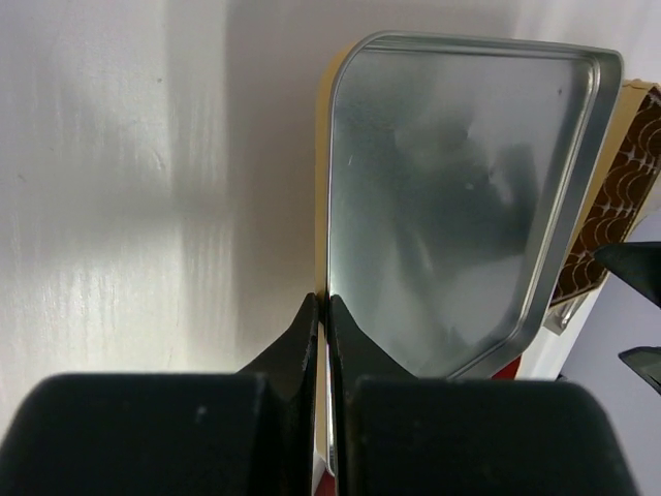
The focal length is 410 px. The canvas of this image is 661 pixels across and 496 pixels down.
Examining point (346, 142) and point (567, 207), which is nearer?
point (346, 142)

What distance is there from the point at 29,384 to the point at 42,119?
94 millimetres

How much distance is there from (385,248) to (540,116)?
0.325ft

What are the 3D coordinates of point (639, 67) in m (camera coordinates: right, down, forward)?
(0.320, -0.189, 0.416)

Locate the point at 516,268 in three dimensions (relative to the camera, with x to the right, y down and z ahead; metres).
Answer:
(0.110, 0.011, 0.239)

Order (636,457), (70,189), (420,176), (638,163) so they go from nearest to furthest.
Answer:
1. (70,189)
2. (420,176)
3. (638,163)
4. (636,457)

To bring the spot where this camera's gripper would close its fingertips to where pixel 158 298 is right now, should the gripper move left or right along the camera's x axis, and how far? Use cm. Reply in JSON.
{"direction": "left", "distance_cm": 6.6}

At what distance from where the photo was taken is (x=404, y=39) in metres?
0.13

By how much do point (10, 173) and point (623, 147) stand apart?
39.4cm

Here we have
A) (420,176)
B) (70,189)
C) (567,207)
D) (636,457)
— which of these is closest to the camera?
(70,189)

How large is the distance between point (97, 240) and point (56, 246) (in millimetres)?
12

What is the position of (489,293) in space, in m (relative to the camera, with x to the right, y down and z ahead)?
(0.091, 0.025, 0.234)

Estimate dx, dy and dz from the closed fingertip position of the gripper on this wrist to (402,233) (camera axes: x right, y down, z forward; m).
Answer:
(0.034, -0.026, 0.026)

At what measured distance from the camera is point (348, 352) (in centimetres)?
8.9

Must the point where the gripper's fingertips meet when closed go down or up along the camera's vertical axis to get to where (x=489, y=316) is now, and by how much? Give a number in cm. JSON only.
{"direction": "down", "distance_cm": 2.2}

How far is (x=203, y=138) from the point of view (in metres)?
0.15

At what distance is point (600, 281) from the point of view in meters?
0.43

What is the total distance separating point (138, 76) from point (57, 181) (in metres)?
0.04

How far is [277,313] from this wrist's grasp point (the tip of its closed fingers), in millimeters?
68

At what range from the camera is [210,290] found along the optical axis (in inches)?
7.01

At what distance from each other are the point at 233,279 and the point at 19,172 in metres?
0.09

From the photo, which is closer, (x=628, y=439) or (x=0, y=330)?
(x=0, y=330)

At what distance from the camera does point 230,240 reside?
17.4 centimetres

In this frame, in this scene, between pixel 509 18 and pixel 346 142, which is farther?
pixel 509 18

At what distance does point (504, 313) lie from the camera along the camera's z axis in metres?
0.25

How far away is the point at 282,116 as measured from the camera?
16.5 cm

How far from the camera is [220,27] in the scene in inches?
5.34
